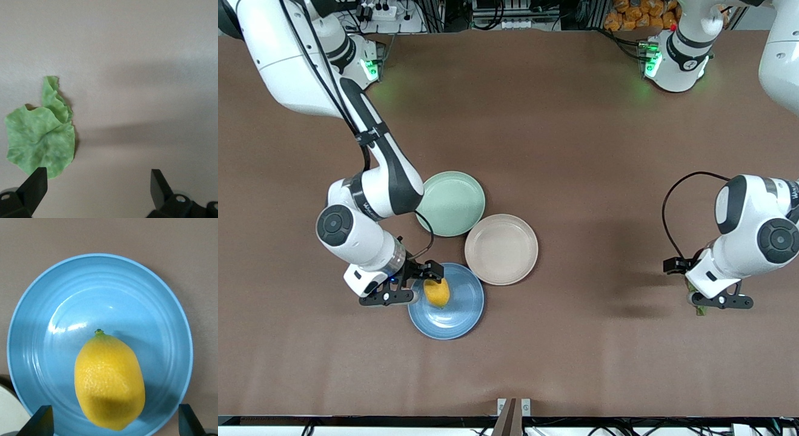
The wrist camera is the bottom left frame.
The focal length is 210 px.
What's the approach-axis offset to the round blue plate at (36, 329) from the fingertips? About 86 millimetres
Move the jaws to point at the smooth oval yellow lemon at (110, 382): how far each way? Left by 5 millimetres; up by 16 millimetres
What up/down adjustment of the end effector, in its own frame, centers it on the round blue plate at (36, 329)? Up by 50 millimetres
side-to-side offset of the round blue plate at (36, 329) from fingertips Left by 96 millimetres
